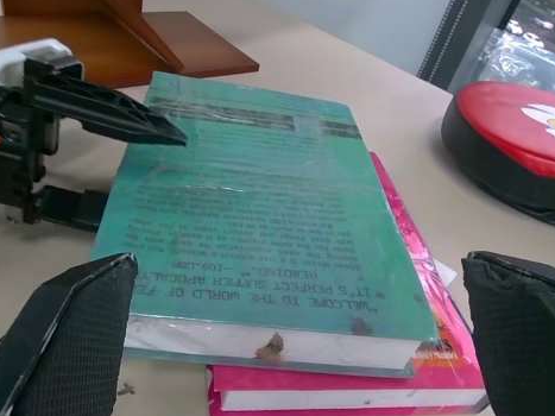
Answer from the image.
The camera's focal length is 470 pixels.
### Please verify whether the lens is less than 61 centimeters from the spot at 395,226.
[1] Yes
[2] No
1

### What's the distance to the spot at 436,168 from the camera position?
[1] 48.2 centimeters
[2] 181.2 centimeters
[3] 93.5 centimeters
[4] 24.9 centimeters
1

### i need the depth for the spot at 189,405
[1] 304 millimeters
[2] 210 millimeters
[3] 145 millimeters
2

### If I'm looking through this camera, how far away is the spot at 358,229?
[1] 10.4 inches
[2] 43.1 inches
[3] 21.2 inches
1

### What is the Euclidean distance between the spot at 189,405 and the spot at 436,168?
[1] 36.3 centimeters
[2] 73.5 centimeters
1

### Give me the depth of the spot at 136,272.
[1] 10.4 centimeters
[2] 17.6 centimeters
1

